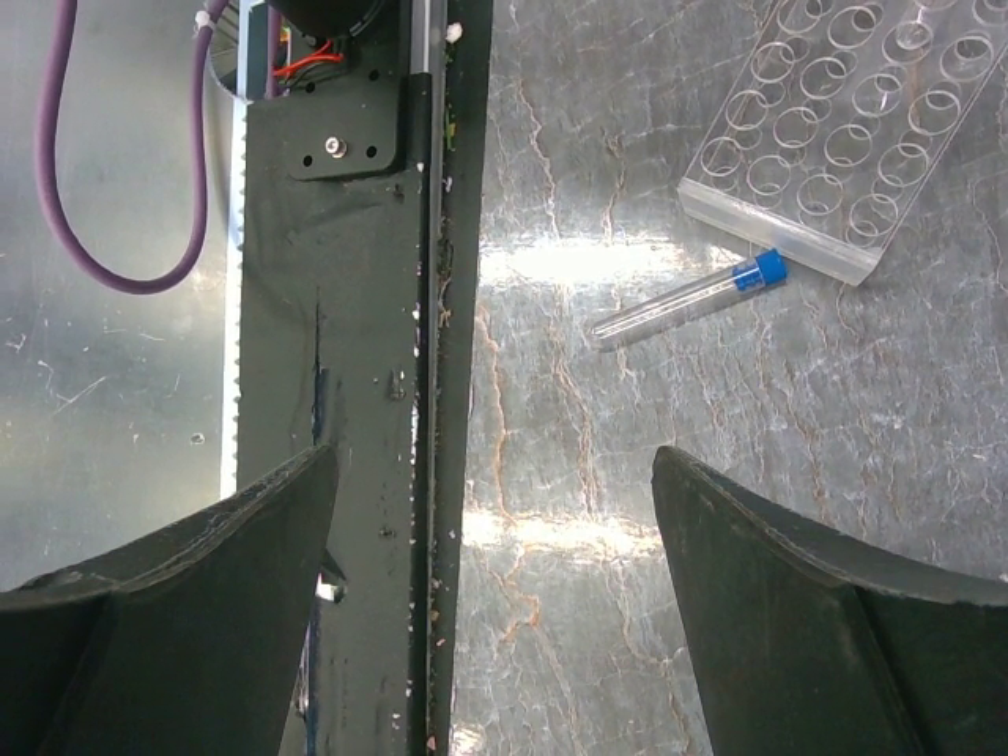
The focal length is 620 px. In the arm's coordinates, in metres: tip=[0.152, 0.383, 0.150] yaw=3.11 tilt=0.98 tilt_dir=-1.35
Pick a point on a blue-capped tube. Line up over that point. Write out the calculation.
Blue-capped tube: at (726, 287)
Going straight down, the gripper lands at: (602, 443)
Gap right in the picture: about 0.055 m
Gap up in the picture: about 0.066 m
Picture right, in the arm's axes = (cos(yaw), sin(yaw)) = (cos(3.11), sin(3.11)) = (-1.000, 0.032)
Picture up, in the arm's axes = (-sin(yaw), cos(yaw)) = (-0.032, -1.000)
Move = gap right * picture right + gap up * picture up = 0.055 * (-1.000, 0.032) + 0.066 * (-0.032, -1.000) = (-0.057, -0.064) m
New position = tip + move = (0.152, 0.383) + (-0.057, -0.064) = (0.095, 0.319) m
Length of the move = sqrt((-0.057)^2 + (-0.064)^2) = 0.086 m
Lined up before moving (within 0.02 m)? 0.086 >= 0.02, so no
